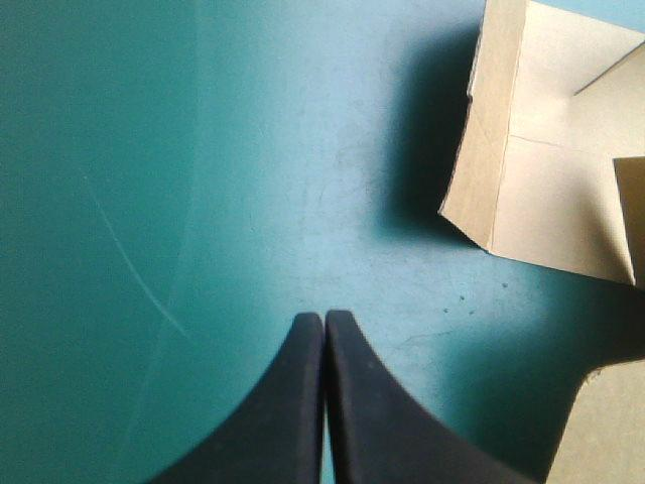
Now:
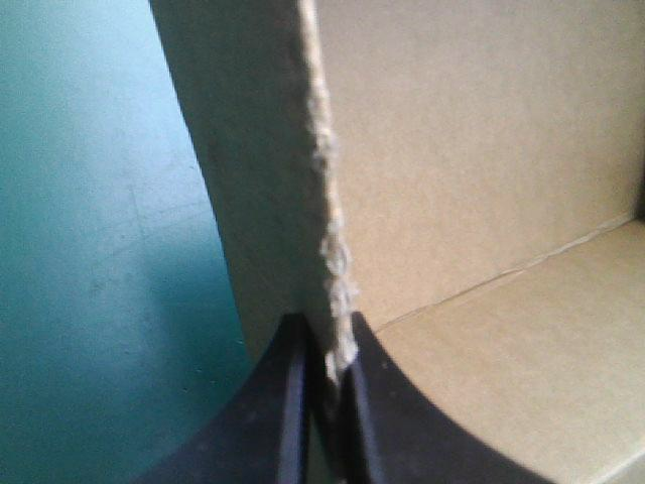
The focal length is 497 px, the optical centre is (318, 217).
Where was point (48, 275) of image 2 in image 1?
[370, 178]
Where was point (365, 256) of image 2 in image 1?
out of view
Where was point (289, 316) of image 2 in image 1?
on the gripper
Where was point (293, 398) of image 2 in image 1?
on the gripper
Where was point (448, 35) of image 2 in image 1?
out of view
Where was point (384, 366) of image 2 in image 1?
on the gripper
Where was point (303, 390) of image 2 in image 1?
on the gripper
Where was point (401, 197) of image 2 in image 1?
out of view
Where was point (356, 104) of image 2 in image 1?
out of view
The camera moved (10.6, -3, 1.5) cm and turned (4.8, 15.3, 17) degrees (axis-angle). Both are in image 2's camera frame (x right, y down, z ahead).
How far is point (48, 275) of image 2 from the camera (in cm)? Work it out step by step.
Same point in image 1: (370, 178)
Lens distortion: small
With the camera's turn undone = (370, 178) rotated by (-4.8, -15.3, -17) degrees = (231, 225)
Parallax in x = 231 - 48 = 183 px
Pixels from centre = 231 - 318 = -87 px
Depth = (focal length × move right - pixels from centre × move ahead) / parallax = (497 × 10.6 - (-87) × 1.5) / 183 = (5268.2 - (-130.5)) / 183 = 5398.7 / 183 = 29.5 cm
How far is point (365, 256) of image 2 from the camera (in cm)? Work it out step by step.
Same point in image 1: out of view, so can't triangulate
Estimated depth ≈ 20.9 cm
